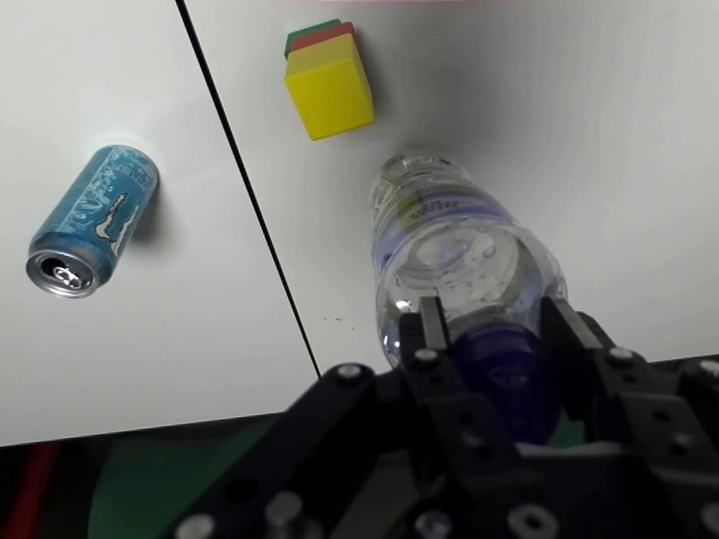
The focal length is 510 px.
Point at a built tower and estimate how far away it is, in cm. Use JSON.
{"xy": [330, 93], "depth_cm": 35.2}
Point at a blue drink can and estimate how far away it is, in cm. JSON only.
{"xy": [96, 213], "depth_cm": 44.5}
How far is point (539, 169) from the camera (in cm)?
58.2
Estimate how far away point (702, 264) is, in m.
0.704
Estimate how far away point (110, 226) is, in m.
0.450
